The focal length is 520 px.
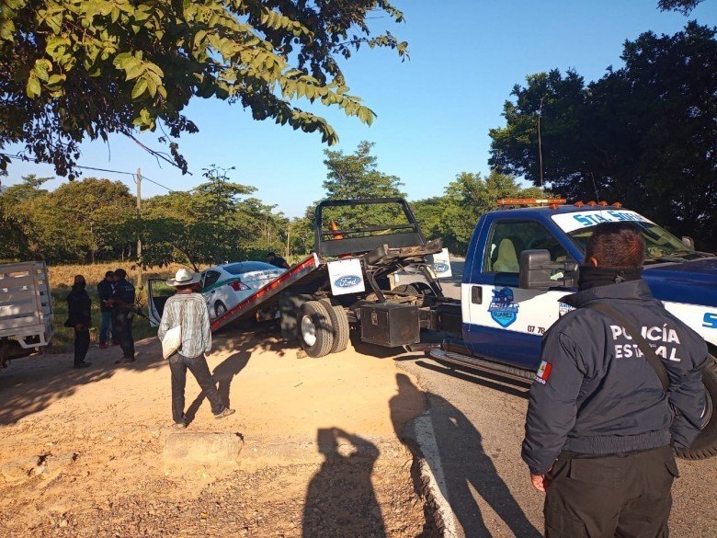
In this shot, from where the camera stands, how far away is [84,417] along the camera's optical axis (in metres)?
6.05

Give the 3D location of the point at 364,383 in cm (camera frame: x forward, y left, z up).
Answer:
(638, -7, -141)

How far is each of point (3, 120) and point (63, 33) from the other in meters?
3.19

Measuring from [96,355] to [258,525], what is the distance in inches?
320

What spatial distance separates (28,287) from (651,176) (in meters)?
14.4

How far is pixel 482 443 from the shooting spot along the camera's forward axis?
178 inches

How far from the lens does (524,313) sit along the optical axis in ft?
16.1

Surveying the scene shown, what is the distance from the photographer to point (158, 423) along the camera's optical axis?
5.60 m

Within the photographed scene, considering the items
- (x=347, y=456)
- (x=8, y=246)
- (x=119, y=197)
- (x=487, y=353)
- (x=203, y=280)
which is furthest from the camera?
(x=119, y=197)

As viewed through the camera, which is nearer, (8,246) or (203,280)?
(8,246)

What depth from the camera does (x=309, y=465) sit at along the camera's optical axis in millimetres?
4320

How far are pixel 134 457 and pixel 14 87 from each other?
430 centimetres

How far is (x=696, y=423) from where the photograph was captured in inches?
81.6

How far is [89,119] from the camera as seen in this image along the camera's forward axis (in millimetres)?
6156

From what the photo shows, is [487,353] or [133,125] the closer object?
[133,125]

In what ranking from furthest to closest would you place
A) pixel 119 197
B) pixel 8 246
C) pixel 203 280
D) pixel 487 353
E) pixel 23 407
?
pixel 119 197 > pixel 203 280 > pixel 8 246 > pixel 23 407 > pixel 487 353

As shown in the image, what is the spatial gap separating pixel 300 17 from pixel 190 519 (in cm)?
625

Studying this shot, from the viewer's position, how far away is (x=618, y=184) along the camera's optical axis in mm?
16344

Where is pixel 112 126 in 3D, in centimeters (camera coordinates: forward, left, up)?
(670, 316, 183)

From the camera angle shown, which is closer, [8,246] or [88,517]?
[88,517]

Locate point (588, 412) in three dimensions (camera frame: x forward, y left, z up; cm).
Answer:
(197, -87, -54)

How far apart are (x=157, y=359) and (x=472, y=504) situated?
280 inches

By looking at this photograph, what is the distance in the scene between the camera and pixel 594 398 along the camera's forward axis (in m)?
1.96
